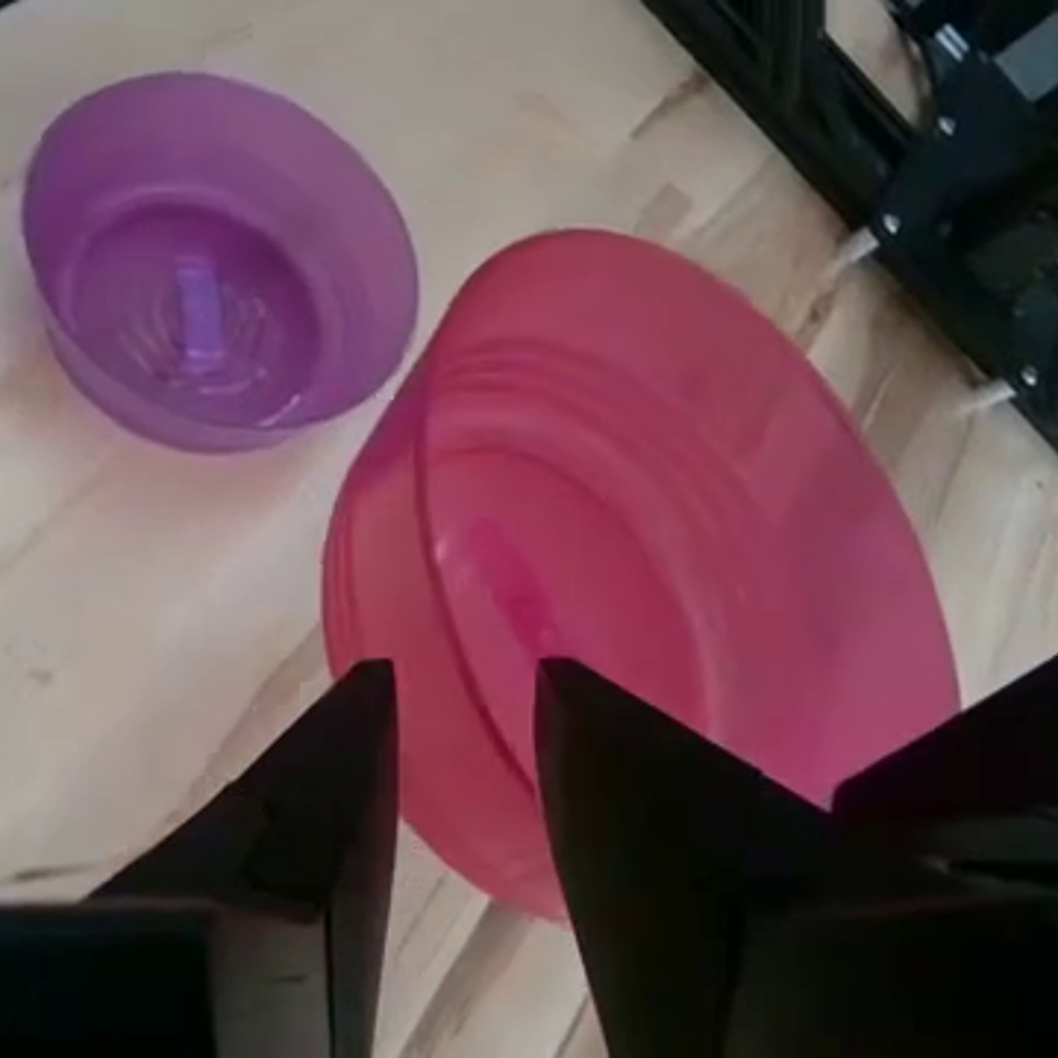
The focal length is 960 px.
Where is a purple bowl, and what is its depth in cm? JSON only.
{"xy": [216, 239], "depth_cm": 33.1}
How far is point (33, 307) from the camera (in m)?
0.299
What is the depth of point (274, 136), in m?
0.315
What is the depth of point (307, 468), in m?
0.322
